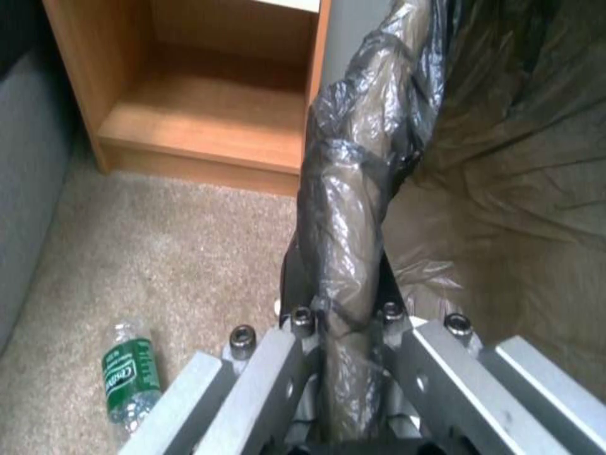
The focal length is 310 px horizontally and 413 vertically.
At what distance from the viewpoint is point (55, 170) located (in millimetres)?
569

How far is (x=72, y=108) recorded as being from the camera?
63.9cm

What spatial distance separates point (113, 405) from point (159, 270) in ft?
0.631

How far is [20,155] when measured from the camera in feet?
1.552

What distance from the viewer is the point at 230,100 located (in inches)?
26.91

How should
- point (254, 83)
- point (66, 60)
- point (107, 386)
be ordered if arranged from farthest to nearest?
point (254, 83) → point (66, 60) → point (107, 386)

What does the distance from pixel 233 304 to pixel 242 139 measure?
0.833 ft

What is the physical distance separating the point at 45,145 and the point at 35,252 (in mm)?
143

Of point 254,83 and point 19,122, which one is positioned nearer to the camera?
point 19,122

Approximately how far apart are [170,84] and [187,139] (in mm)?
149

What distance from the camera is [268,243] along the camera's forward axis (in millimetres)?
597

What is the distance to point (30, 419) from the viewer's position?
15.93 inches

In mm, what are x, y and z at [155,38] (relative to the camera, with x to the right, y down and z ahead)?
(-354, -350, 756)

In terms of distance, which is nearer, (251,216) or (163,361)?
(163,361)

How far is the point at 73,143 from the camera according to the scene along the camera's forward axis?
637 mm

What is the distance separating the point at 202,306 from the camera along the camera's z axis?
0.517 meters

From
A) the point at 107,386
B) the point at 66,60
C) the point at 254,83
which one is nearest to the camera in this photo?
the point at 107,386

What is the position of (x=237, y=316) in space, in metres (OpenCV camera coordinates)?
(-0.105, 0.107, 0.516)

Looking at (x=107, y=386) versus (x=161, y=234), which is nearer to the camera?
(x=107, y=386)

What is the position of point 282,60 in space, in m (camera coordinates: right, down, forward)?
(-0.046, -0.325, 0.796)

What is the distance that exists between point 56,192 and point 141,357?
0.341m

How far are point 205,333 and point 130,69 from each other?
0.472 meters

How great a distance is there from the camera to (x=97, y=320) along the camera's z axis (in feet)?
1.576
